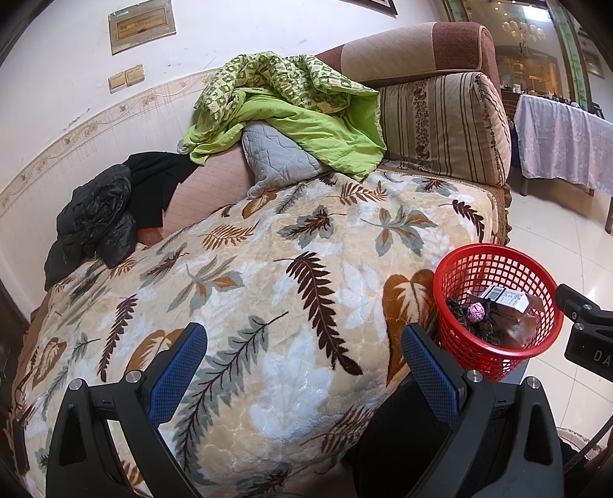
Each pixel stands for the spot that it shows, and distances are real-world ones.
Question: What is the direct line distance between the point at x=290, y=338 and the point at x=389, y=311? Don't use digits.
Answer: One hundred twenty-six millimetres

Question: Check which of the point at x=389, y=311 and the point at x=306, y=423 is farther from the camera.
Answer: The point at x=389, y=311

Question: Compared with the point at x=388, y=301, is the point at x=268, y=154 farther from the camera?
Answer: Yes

Question: Based on this photo, what's the distance between the point at x=306, y=423 and the point at x=388, y=301? Don't use digits.
Answer: One hundred seventy-eight millimetres

Question: Please tell me the depth of the point at x=270, y=87 as seen from the camera. Don't use digits.
Answer: Eight hundred fifteen millimetres

Question: Is the point at x=250, y=421 out past 500 millimetres from the camera?
Answer: No

Question: Looking at this photo, what's the depth of the point at x=290, y=338? Don't use digits.
Answer: Two hundred sixty-six millimetres

Question: Now find how far the point at x=268, y=154 is from the point at x=270, y=87. Don't use digits.
Answer: Three hundred fifty-nine millimetres

